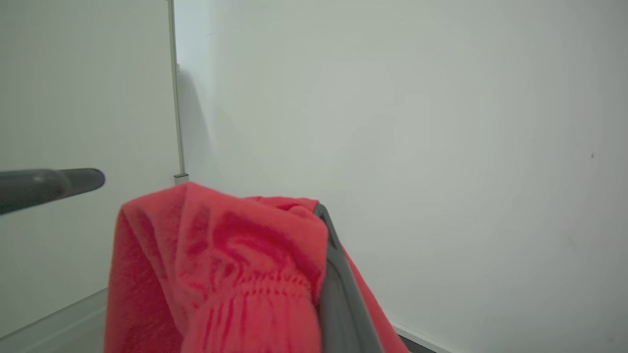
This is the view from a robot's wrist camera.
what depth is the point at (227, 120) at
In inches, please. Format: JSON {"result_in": 28.5}
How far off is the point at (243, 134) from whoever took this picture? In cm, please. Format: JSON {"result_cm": 70.6}
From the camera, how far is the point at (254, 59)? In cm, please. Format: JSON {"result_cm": 64.3}
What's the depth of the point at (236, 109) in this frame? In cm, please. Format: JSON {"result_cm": 70.0}
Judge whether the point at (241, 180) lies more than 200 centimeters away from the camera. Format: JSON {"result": false}
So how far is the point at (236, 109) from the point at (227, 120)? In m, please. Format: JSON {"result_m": 0.048}
